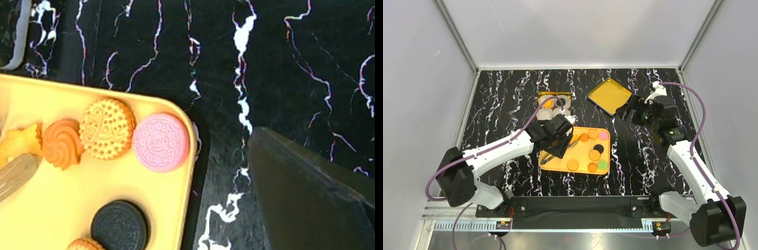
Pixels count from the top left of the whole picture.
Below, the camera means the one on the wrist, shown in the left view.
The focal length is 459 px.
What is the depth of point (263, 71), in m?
0.32
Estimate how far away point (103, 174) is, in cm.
36.7
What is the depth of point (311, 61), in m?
0.31
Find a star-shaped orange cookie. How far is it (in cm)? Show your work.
Position in the image: (21, 143)
Endpoints: (9, 130), (19, 156)
Apparent size = sqrt((19 - 9)^2 + (156 - 130)^2) = 28 px
Real size: about 2.6 cm
Distance = focal length * real size / apparent size = 459 * 2.6 / 28 = 42.6 cm
